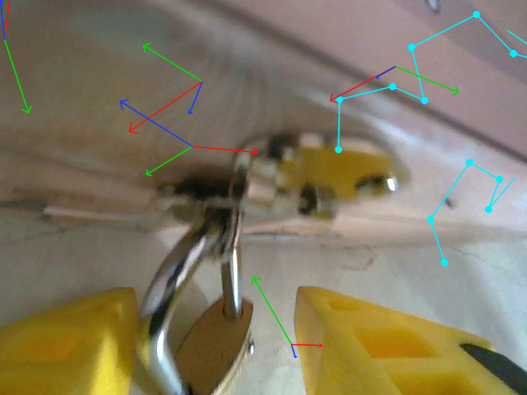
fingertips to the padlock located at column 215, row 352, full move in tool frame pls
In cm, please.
Left 0.0 cm, then down 0.1 cm, then back 1.2 cm.
